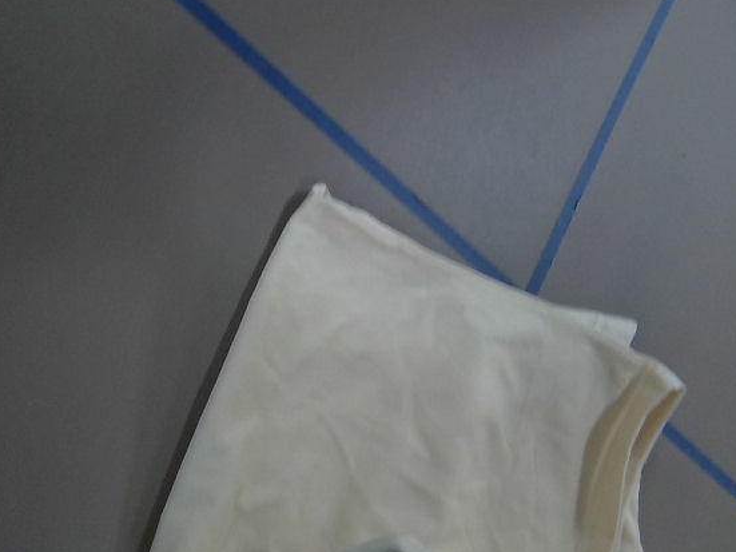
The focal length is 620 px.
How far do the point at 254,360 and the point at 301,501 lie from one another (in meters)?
0.073

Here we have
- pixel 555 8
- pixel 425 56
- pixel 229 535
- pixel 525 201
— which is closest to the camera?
pixel 229 535

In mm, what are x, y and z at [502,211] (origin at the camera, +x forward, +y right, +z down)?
(390, 85, -40)

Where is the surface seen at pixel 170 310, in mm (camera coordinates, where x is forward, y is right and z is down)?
(295, -94, 17)

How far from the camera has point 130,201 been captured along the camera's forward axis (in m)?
0.291

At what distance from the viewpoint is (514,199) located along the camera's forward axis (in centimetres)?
39.5

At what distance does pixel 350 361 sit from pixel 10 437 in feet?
0.522

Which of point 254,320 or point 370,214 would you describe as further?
point 370,214

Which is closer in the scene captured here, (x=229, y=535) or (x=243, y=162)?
(x=229, y=535)

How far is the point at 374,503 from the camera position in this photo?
0.321 metres

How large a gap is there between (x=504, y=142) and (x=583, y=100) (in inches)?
3.31

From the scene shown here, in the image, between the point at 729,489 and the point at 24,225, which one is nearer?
the point at 24,225

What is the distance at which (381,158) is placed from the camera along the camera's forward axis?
352 mm

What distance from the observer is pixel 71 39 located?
28.6cm

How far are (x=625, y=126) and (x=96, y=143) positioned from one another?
0.359m

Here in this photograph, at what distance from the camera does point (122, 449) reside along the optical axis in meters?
0.280

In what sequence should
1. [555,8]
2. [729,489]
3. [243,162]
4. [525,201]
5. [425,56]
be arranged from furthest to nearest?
[729,489], [555,8], [525,201], [425,56], [243,162]

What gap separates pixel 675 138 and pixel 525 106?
150mm

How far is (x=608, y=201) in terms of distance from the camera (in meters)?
0.437

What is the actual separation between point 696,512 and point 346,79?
390mm

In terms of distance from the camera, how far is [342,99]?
346mm

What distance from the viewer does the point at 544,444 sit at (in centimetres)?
38.2

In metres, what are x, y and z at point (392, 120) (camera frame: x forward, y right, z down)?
(0.358, 0.014, -0.089)
